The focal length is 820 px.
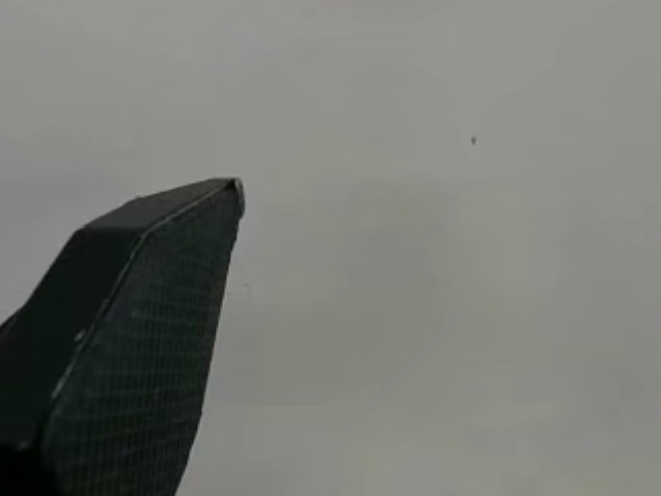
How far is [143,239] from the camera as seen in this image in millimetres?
77

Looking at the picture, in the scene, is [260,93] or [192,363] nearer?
[192,363]

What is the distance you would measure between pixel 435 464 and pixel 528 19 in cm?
12.3

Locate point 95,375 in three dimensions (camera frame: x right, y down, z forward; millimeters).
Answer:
(-18, 10, 67)

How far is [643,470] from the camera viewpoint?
164 mm

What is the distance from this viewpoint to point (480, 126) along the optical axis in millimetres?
201

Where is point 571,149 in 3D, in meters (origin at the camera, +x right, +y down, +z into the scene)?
(0.060, -0.025, 0.199)

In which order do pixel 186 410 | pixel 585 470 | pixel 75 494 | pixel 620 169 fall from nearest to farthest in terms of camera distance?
pixel 75 494 → pixel 186 410 → pixel 585 470 → pixel 620 169

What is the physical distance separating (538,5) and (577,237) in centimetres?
7.3

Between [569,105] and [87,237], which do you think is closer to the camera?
[87,237]

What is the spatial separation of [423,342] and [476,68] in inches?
3.04

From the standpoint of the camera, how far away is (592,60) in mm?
211

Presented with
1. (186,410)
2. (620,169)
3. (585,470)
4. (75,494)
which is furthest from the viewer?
(620,169)

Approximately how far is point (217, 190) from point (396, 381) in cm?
8.5

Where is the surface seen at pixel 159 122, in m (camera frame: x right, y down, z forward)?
(-0.040, -0.030, 0.202)

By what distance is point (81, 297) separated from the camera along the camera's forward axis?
7.0 cm

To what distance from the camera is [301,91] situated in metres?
0.206

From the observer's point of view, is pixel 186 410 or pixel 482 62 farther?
pixel 482 62

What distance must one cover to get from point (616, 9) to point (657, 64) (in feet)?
0.070

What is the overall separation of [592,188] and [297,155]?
7.2 cm

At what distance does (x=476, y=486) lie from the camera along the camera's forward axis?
16.3cm

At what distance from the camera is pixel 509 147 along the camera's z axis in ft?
0.653

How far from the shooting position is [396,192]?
193 mm
